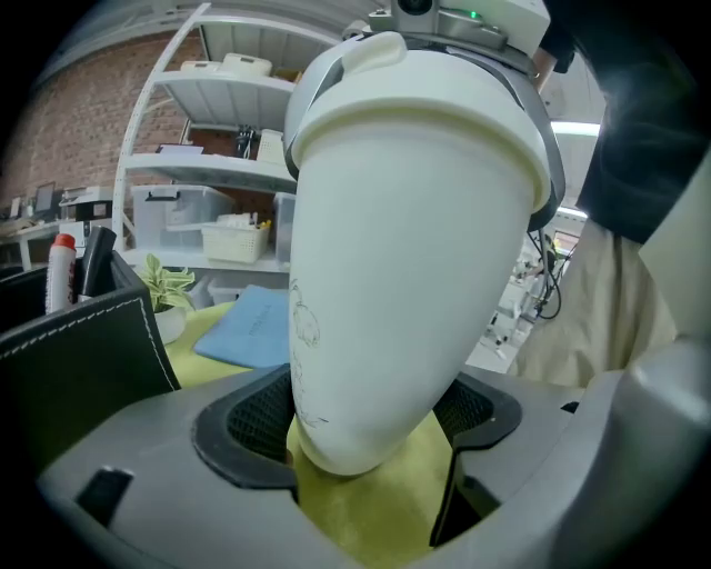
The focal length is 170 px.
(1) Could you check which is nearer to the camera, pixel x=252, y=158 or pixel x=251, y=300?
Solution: Pixel x=251, y=300.
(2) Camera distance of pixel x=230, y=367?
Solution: About 136 mm.
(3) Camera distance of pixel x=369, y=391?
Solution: About 62 mm.
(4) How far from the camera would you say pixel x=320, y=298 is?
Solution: About 60 mm.
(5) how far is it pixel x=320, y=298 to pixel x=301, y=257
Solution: About 18 mm.
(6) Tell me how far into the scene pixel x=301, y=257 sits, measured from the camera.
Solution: About 64 mm.
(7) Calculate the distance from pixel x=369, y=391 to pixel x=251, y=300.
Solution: About 245 mm.
